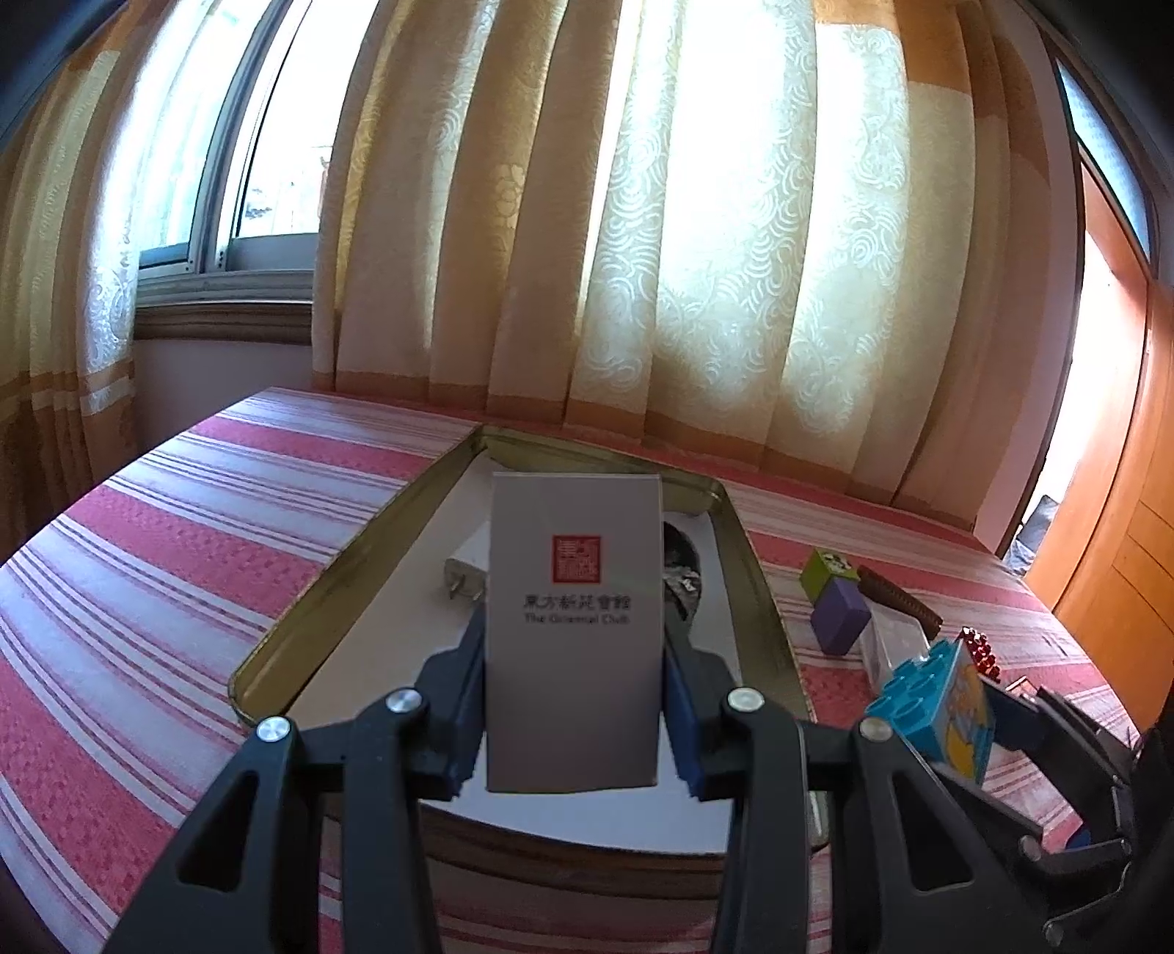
What distance separates the grey carton from the camera (inches)? Round it. Reply in plain English.
=> 4 inches from the camera.
2 inches wide hole, the grey carton pass or not
=> Yep
Which of the two, the white charger or the open metal tin, is further from the camera? Reply in plain English.
=> The white charger is further away.
